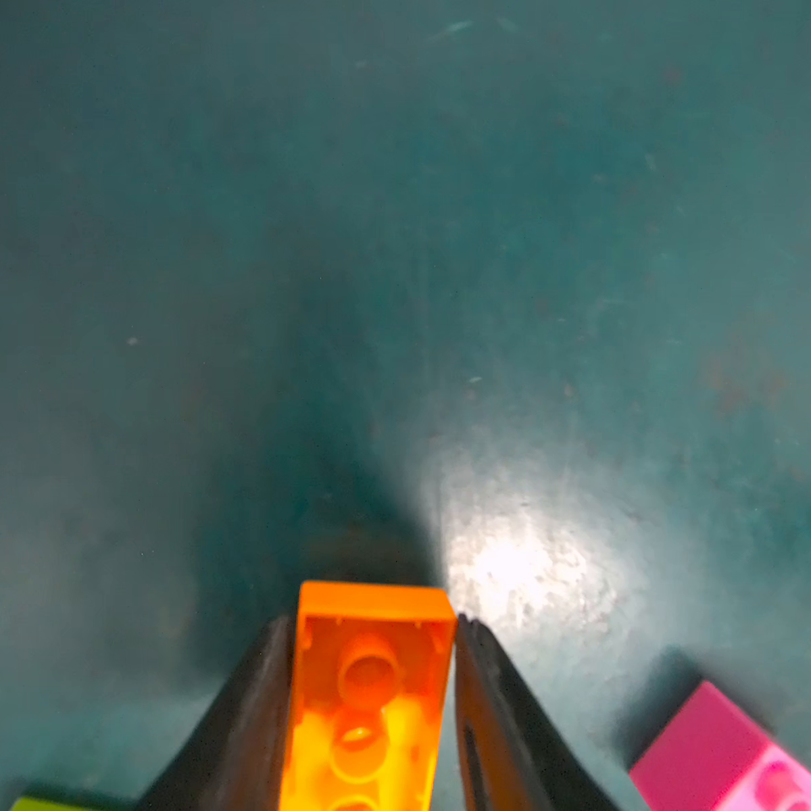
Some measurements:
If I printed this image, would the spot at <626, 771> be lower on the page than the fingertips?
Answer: yes
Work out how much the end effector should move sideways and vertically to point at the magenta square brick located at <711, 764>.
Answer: 0.075 m to the right, then 0.028 m down
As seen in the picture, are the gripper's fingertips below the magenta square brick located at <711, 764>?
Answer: no
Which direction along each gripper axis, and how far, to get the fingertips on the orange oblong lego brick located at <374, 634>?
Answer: 0.001 m to the left, then 0.014 m up, then 0.007 m back
